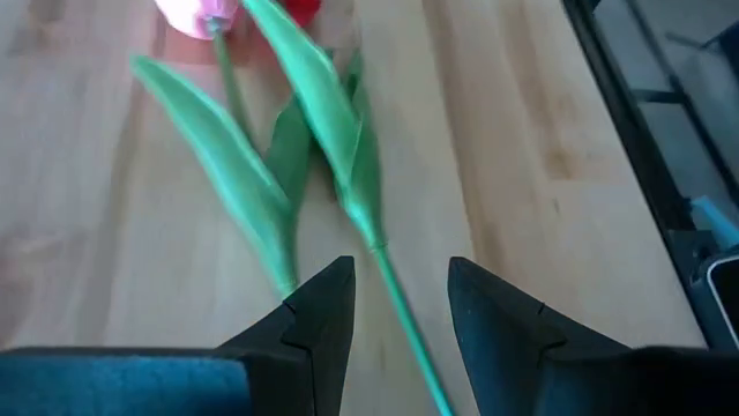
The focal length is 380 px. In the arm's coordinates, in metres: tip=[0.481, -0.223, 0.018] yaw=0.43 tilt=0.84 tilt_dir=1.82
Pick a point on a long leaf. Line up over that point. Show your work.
Long leaf: at (260, 207)
Spot straight below the gripper: (388, 296)
Offset right in the image ≈ -0.046 m
Offset up in the image ≈ 0.023 m
Image right, in the arm's axes = (cos(yaw), sin(yaw)) = (cos(0.43), sin(0.43)) = (0.909, 0.417)
Image up, in the arm's axes = (-sin(yaw), cos(yaw)) = (-0.417, 0.909)
Move = offset right × image right + offset up × image up = -0.046 × (0.909, 0.417) + 0.023 × (-0.417, 0.909) = (-0.051, 0.002) m
New position = tip + move = (0.481, -0.223) + (-0.051, 0.002) = (0.430, -0.221) m
Length of the move = √((-0.051)² + 0.002²) = 0.051 m
Lined up to begin with (within 0.02 m)? 0.051 ≥ 0.02, so no
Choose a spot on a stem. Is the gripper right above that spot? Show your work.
Stem: at (398, 299)
Spot straight below the gripper: (388, 296)
Offset right in the image ≈ 0.004 m
Offset up in the image ≈ -0.002 m
Image right, in the arm's axes = (cos(yaw), sin(yaw)) = (cos(0.43), sin(0.43)) = (0.909, 0.417)
Image up, in the arm's axes = (-sin(yaw), cos(yaw)) = (-0.417, 0.909)
Move = offset right × image right + offset up × image up = 0.004 × (0.909, 0.417) + (-0.002) × (-0.417, 0.909) = (0.004, 0.000) m
New position = tip + move = (0.481, -0.223) + (0.004, 0.000) = (0.485, -0.223) m
Length of the move = √(0.004² + 0.000²) = 0.004 m
Lined up (within 0.02 m)? 0.004 < 0.02, so yes
